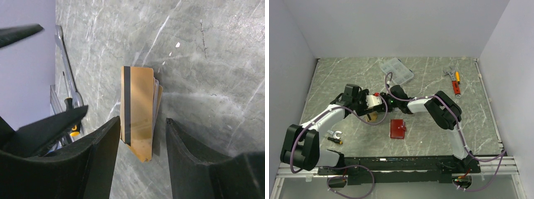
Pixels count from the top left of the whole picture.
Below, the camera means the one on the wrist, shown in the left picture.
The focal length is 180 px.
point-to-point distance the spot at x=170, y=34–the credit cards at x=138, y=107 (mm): 68
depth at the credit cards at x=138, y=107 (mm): 163
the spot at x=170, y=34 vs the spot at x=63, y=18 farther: spot at x=63, y=18
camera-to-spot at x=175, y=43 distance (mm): 135
